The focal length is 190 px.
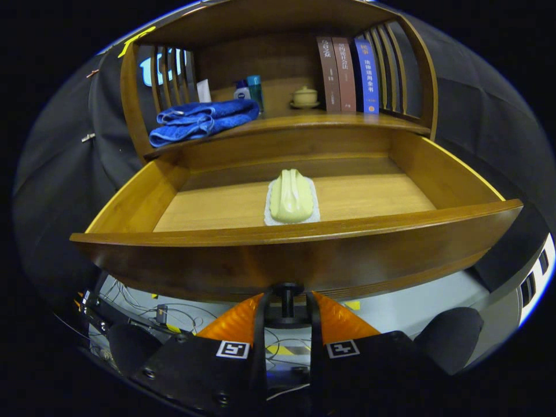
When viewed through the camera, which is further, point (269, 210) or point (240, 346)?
point (269, 210)

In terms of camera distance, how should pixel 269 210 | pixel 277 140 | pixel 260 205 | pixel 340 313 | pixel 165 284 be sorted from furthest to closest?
pixel 277 140
pixel 260 205
pixel 269 210
pixel 165 284
pixel 340 313

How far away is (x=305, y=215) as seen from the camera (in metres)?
0.24

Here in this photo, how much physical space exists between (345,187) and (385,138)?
0.613 ft

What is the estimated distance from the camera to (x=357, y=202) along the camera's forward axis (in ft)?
0.91

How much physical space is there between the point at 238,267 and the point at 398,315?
3.504ft

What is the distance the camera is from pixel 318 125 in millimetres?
253

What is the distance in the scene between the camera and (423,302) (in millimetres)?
708

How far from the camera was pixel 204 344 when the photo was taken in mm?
59

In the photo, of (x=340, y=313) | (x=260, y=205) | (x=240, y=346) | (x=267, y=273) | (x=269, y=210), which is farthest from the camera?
(x=260, y=205)

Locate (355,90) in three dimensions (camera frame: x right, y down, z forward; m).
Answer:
(0.176, -0.327, 0.338)

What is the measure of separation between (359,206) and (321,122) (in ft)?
0.52

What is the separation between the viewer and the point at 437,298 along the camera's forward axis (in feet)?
2.26

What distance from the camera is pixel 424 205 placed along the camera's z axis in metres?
0.25

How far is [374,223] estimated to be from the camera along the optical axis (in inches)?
3.96

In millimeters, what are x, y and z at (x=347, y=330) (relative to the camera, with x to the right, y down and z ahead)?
(35, 73, 74)

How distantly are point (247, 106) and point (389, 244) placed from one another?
0.38m

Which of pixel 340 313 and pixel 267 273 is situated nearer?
pixel 340 313

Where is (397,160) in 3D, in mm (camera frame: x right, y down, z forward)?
(257, -125, 342)

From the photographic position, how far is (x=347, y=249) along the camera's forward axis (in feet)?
0.34

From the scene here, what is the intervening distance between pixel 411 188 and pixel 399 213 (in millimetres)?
89

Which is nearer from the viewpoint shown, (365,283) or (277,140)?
(365,283)

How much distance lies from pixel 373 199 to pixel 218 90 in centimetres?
59.1
